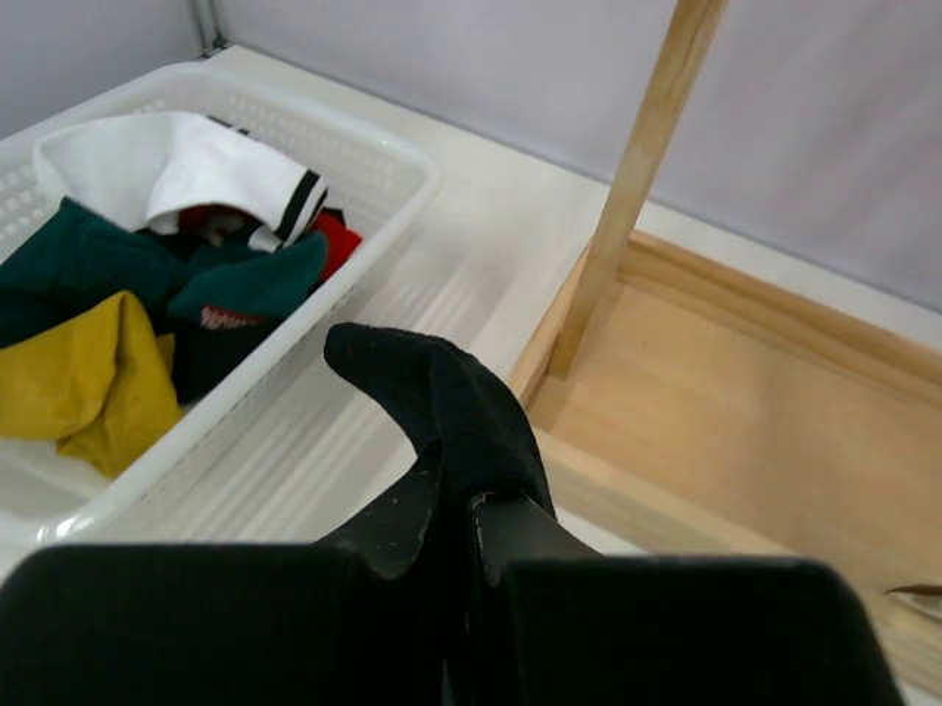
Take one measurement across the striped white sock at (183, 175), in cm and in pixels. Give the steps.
Physical size ≈ 19.9 cm
Opposite edges: (31, 154), (324, 195)
Size in the image = √((324 - 31)² + (195 - 154)²) = 296 px
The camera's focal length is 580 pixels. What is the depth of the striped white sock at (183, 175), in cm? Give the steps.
Distance = focal length × physical size / size in the image = 580 × 19.9 / 296 = 39.0 cm
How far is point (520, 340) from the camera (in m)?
0.463
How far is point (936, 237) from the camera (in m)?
0.521
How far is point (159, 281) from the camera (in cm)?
34.6
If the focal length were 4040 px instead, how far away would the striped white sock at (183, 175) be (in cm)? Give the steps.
Distance = focal length × physical size / size in the image = 4040 × 19.9 / 296 = 271.6 cm
